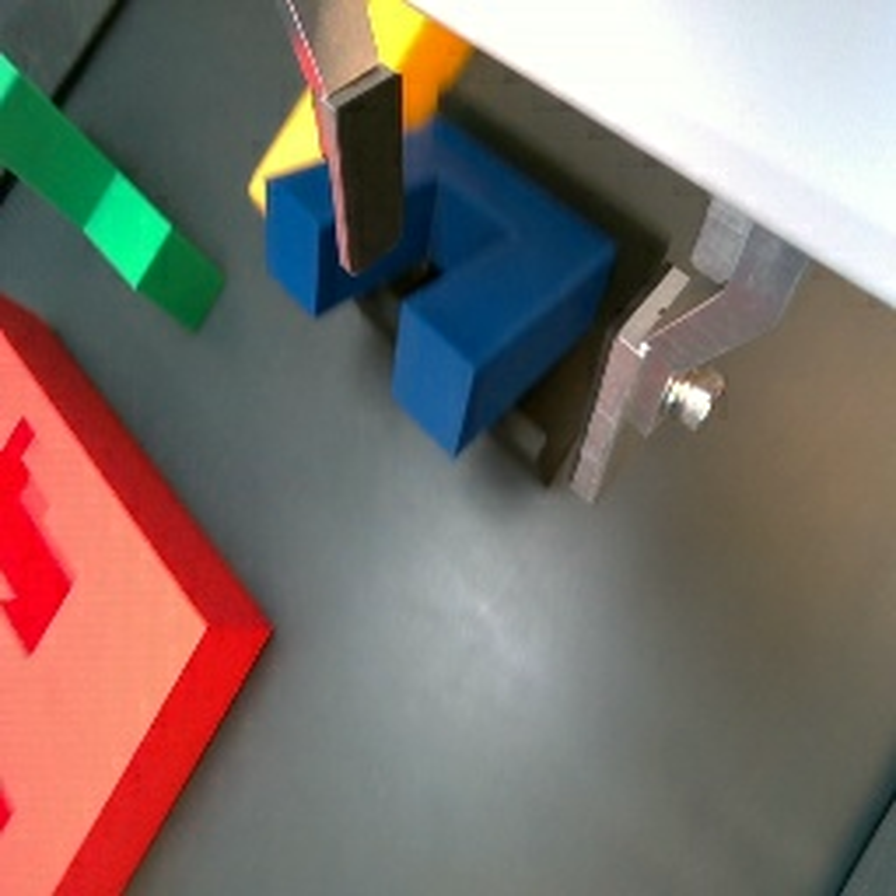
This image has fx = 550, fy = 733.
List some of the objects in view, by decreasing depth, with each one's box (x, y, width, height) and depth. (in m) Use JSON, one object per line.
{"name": "yellow block", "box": [248, 0, 224, 210], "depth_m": 0.279}
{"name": "green block", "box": [0, 52, 224, 277], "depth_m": 0.258}
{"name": "red puzzle board", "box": [0, 298, 270, 598], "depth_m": 0.224}
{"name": "blue U-shaped block", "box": [266, 119, 350, 336], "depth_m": 0.198}

